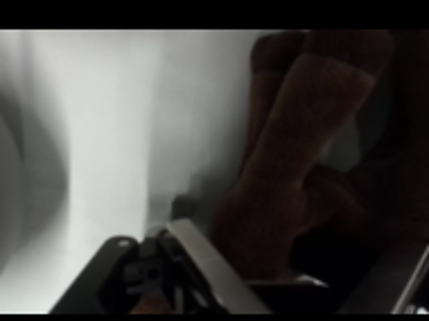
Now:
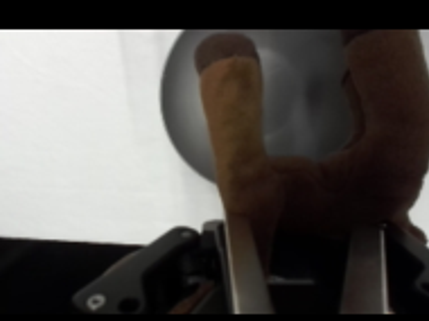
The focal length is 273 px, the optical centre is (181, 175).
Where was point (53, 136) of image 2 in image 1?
out of view
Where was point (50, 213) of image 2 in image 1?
out of view
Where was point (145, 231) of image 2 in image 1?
out of view
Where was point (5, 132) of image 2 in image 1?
out of view
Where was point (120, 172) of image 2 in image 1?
out of view
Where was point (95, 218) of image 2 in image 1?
out of view
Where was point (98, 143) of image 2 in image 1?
out of view
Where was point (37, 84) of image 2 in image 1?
out of view
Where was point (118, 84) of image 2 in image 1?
out of view
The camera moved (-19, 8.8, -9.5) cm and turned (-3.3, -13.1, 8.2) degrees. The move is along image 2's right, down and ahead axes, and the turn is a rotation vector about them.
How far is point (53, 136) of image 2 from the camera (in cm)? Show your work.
Match in image 1: out of view, so can't triangulate
Depth ≈ 37.4 cm
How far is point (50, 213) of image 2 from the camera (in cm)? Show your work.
Match in image 1: out of view, so can't triangulate
Depth ≈ 42.6 cm
